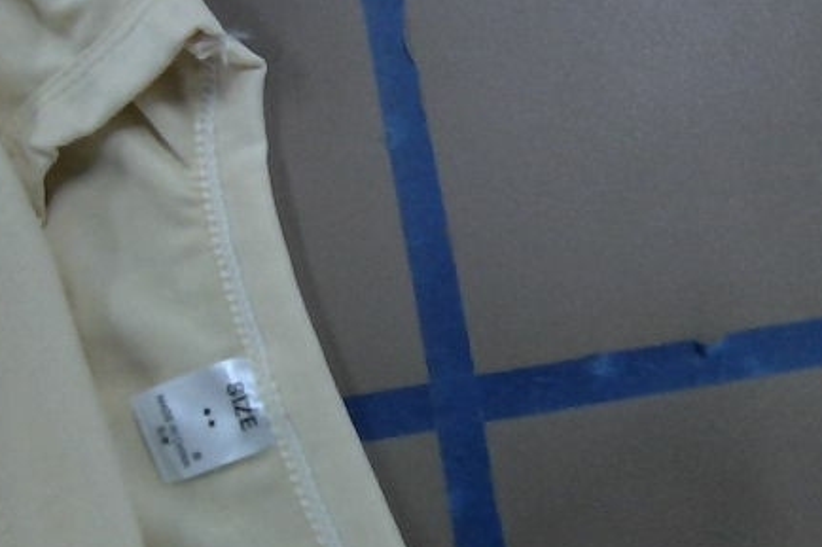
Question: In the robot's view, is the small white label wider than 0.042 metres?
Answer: No

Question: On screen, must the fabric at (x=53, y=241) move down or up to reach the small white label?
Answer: down

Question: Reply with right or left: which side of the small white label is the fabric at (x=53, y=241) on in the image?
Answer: left

